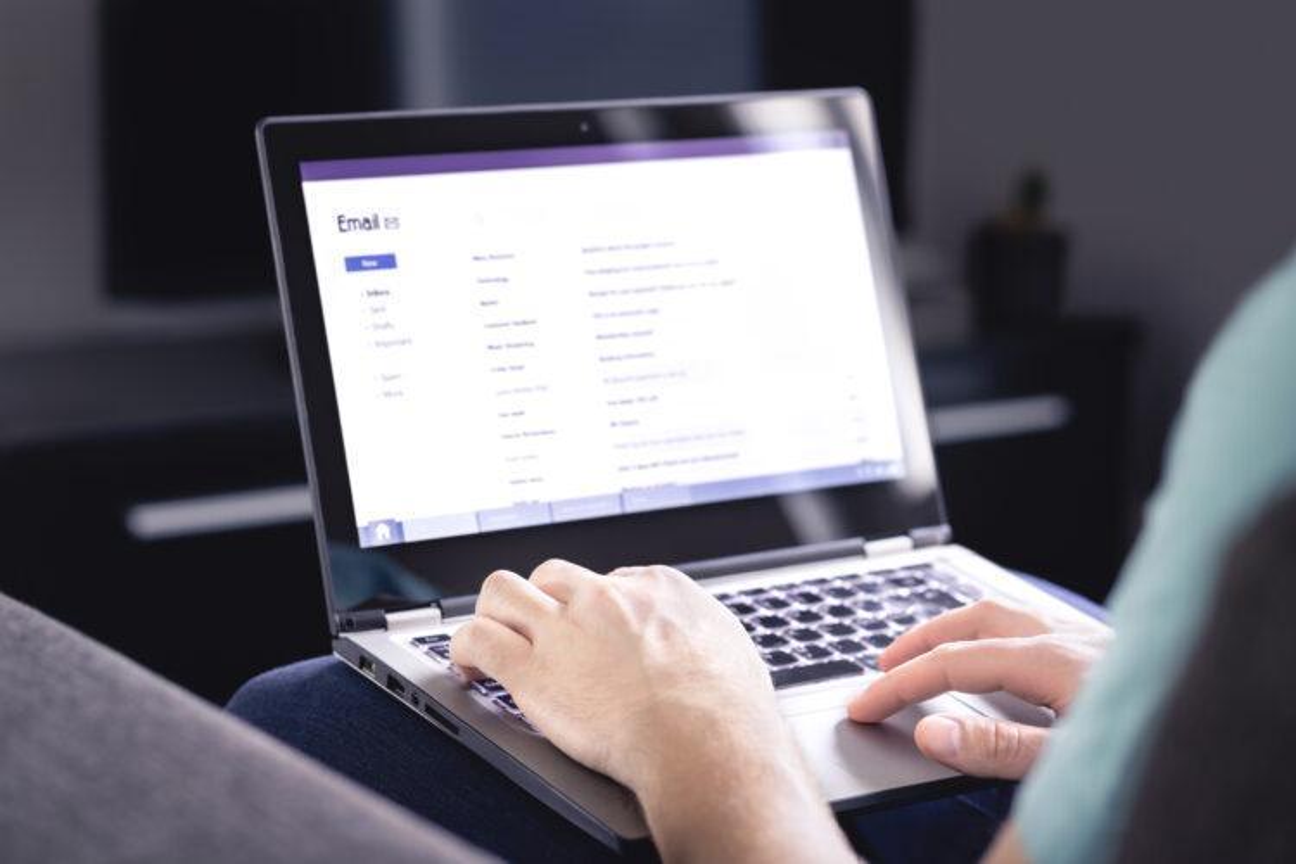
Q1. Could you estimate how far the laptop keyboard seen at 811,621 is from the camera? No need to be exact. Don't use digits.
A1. One hundred fourteen centimetres

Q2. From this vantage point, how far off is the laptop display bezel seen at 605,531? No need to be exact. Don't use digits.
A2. One hundred eighteen centimetres

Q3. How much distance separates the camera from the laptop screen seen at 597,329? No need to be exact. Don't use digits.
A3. One hundred nineteen centimetres

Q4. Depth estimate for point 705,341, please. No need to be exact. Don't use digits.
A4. One hundred twenty-one centimetres

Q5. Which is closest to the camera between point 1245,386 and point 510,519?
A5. Point 1245,386

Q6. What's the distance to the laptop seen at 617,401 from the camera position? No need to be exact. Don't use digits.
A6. One hundred nineteen centimetres

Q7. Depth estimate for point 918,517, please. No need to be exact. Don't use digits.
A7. One hundred twenty-four centimetres

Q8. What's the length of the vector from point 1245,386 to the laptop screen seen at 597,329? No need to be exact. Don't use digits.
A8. Fifty-one centimetres

